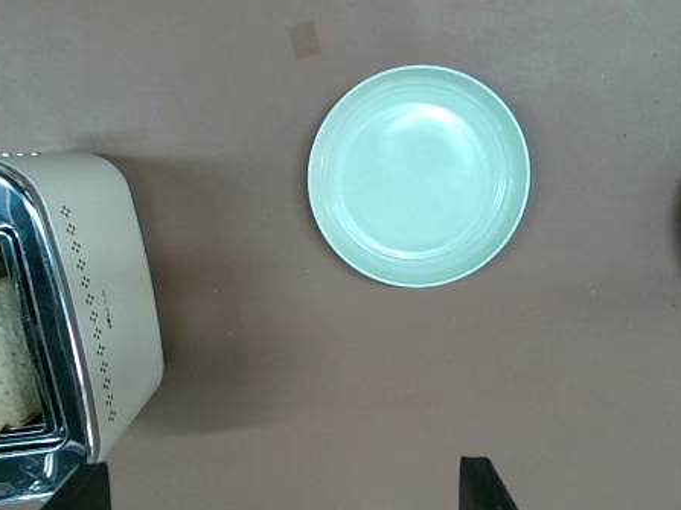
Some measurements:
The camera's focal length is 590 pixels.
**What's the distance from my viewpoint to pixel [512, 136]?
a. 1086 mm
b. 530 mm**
b

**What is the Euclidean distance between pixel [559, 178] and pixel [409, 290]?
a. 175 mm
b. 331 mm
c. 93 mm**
a

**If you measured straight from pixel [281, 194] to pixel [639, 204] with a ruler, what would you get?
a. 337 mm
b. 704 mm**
a

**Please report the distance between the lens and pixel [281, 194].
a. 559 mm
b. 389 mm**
a

